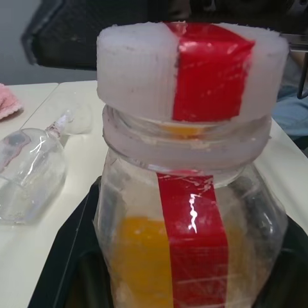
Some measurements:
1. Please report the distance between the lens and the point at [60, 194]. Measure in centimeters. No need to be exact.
27
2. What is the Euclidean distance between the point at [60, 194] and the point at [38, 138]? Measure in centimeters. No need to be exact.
7
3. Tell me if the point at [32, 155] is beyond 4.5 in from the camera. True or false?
True
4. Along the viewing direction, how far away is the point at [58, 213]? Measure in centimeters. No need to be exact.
25
